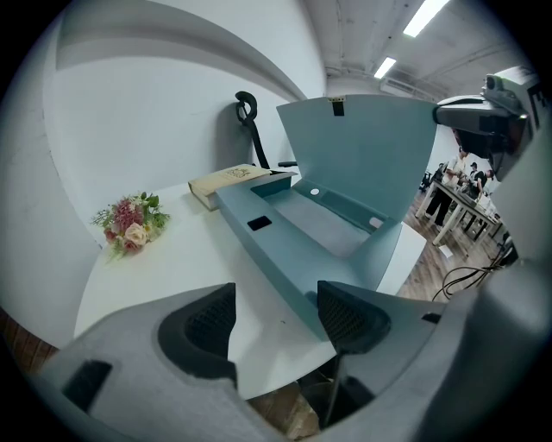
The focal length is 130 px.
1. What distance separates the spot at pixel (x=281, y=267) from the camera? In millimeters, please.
127 millimeters
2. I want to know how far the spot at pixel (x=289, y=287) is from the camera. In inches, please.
4.8 inches
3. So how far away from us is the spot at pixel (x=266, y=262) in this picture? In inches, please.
5.8 inches
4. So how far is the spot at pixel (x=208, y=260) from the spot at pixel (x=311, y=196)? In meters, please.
0.292 meters
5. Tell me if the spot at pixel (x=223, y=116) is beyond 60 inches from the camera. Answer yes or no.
no
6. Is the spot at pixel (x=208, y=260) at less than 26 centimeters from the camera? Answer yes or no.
yes
